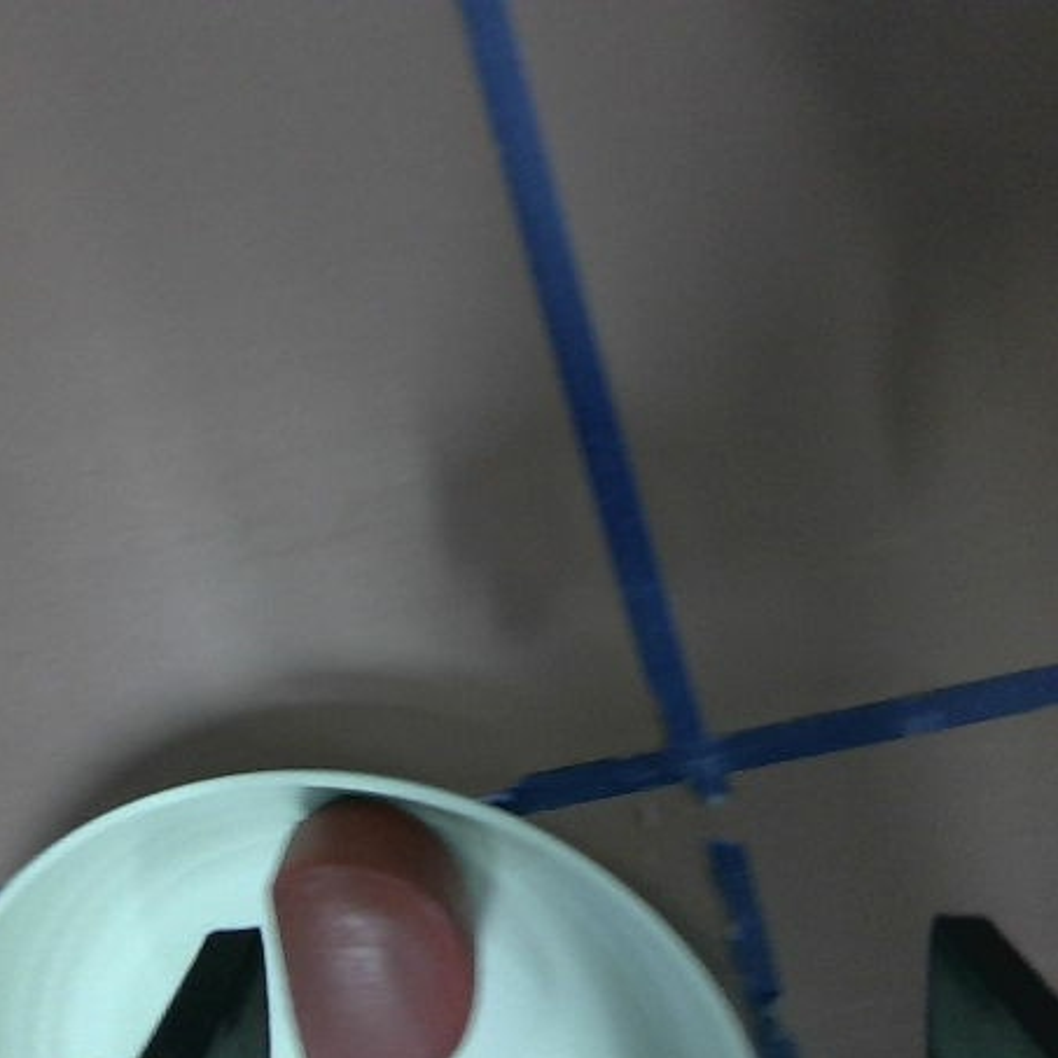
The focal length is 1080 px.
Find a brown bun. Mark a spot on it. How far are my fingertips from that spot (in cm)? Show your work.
Where the fingertips would meet: at (589, 952), depth ≈ 16.0 cm
Brown bun: at (372, 947), depth ≈ 21.5 cm
Ahead = object depth - fingertip depth = 21.5 - 16.0 = 5.5 cm
Right of the fingertips ≈ -3.9 cm
Down from the fingertips ≈ 1.9 cm
Distance = √(ahead² + right² + down²) = √(5.5² + (-3.9)² + 1.9²) = 7.0 cm
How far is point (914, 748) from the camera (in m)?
0.232
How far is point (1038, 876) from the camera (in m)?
0.238
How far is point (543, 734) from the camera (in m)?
0.238
